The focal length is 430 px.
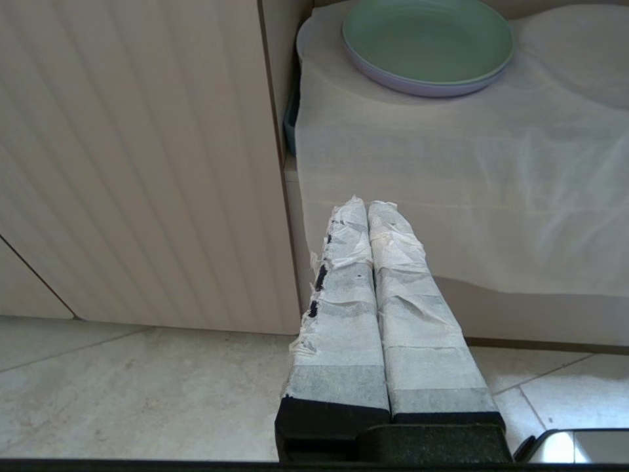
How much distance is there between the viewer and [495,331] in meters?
0.720

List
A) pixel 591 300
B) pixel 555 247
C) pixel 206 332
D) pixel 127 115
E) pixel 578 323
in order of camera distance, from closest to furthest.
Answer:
pixel 127 115 → pixel 555 247 → pixel 591 300 → pixel 578 323 → pixel 206 332

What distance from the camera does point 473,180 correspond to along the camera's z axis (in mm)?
456

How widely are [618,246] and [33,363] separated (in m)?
0.950

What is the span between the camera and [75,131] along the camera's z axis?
1.461 ft

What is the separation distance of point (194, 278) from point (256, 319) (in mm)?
139

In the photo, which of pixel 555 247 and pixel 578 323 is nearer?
pixel 555 247

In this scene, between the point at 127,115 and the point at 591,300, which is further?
the point at 591,300

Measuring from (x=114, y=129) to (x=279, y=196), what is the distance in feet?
0.591

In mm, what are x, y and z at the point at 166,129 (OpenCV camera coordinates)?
(-145, -105, 431)

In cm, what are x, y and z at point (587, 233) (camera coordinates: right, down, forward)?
(31.3, -0.3, 47.6)

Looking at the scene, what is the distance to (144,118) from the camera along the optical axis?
1.391 feet

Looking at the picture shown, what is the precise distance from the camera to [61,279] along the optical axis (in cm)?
68.0

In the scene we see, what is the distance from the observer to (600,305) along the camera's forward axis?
623mm

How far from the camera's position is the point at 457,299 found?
0.649 m

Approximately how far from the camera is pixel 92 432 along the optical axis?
71.2 centimetres

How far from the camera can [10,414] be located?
74.2 centimetres

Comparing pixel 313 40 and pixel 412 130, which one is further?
pixel 313 40

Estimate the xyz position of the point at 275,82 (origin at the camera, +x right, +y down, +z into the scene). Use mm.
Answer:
(-35, -140, 397)

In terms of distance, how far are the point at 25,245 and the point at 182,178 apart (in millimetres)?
303

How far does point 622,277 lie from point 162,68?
22.16 inches

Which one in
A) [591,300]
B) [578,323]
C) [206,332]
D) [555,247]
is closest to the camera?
[555,247]

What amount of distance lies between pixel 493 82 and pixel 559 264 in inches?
9.17
